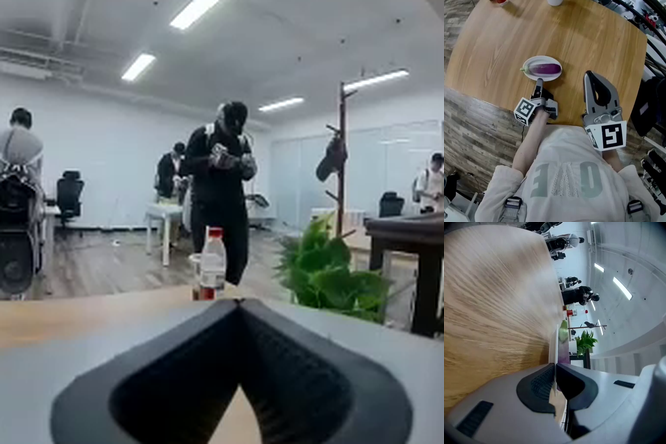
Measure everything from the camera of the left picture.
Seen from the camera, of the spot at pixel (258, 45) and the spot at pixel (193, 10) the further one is the spot at pixel (258, 45).
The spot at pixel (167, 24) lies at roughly 3.88 m from the camera.
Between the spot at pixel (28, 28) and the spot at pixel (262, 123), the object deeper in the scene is the spot at pixel (262, 123).
